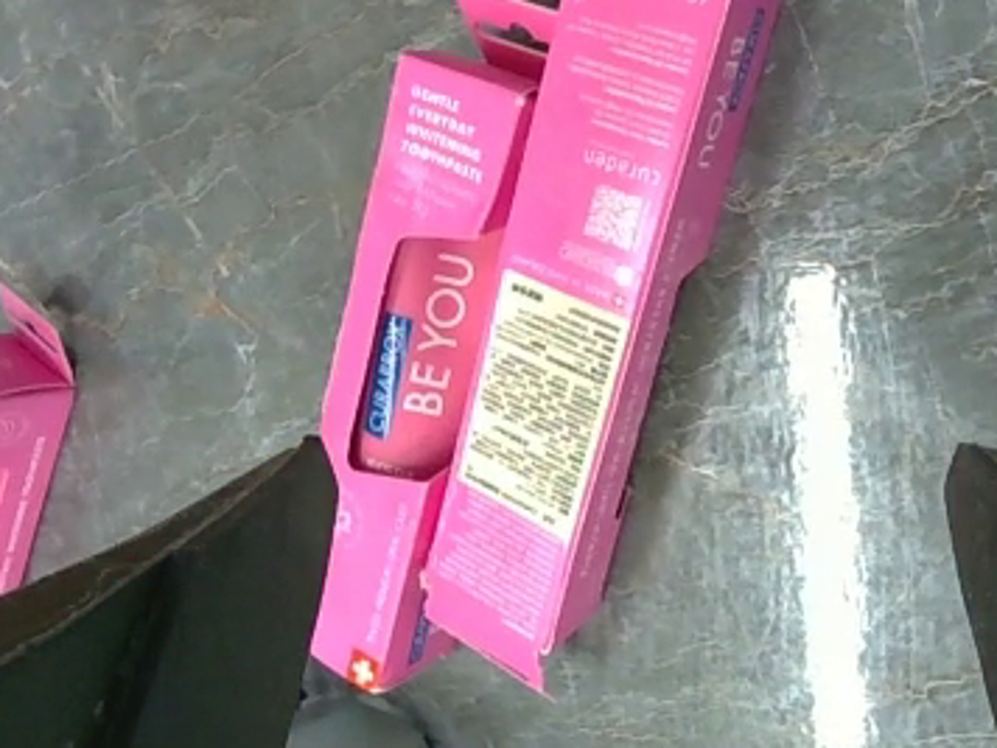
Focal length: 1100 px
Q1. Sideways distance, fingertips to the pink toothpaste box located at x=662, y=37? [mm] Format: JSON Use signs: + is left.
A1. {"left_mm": -4}

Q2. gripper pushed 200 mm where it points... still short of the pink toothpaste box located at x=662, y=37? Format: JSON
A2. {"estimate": false}

